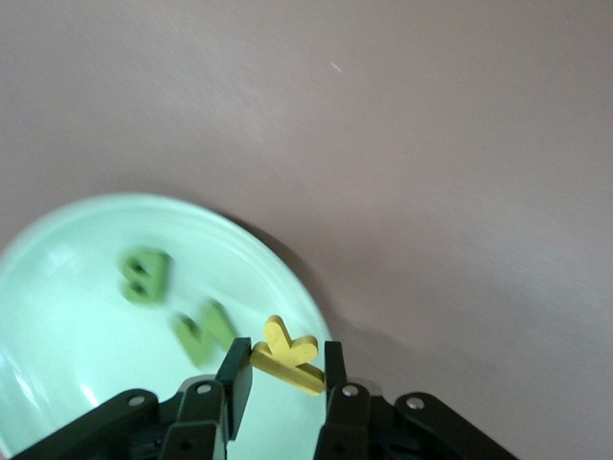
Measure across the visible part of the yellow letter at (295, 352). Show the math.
Actual span ≈ 1.9 cm
Edges: (283, 379), (304, 336)
Apparent span = √((304 - 283)² + (379 - 336)²) = 48 px
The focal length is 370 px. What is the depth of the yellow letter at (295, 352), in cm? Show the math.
Depth = focal length · actual span / apparent span = 370 · 1.9 / 48 = 14.6 cm
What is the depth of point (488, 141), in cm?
19.4
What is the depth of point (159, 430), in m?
0.106
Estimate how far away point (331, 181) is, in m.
0.202
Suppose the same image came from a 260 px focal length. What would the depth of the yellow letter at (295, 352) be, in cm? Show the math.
Depth = focal length · actual span / apparent span = 260 · 1.9 / 48 = 10.3 cm
